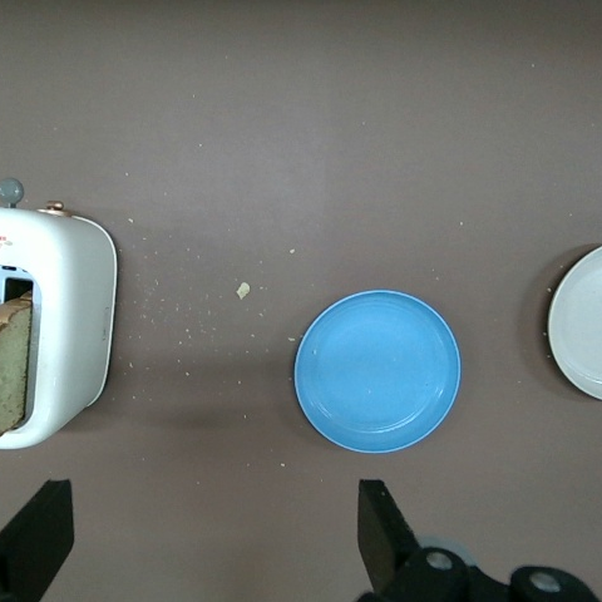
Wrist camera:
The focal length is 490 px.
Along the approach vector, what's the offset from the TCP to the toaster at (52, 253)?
27.3 cm.
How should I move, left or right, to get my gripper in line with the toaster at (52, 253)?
Left.
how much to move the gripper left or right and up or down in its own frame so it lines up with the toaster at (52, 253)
16.3 cm to the left, 8.5 cm up.
